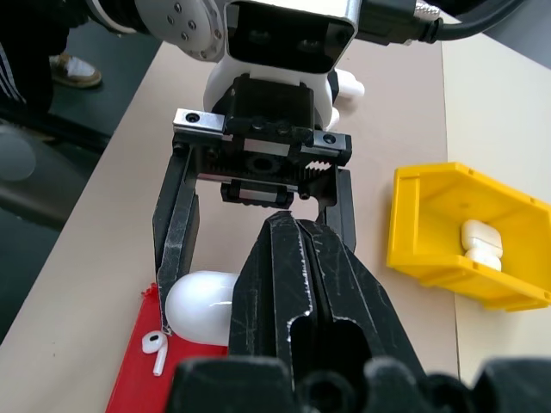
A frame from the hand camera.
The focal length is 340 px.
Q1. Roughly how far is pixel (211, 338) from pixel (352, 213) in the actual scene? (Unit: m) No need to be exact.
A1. 0.08 metres

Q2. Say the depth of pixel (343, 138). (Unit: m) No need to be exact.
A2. 0.14 metres

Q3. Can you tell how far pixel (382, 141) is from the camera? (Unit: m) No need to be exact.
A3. 0.41 metres

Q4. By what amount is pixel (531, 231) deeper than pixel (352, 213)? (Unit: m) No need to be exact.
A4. 0.22 metres

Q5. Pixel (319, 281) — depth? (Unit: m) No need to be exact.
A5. 0.07 metres

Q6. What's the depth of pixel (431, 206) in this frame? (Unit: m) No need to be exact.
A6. 0.39 metres

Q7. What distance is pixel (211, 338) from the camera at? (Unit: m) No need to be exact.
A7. 0.08 metres

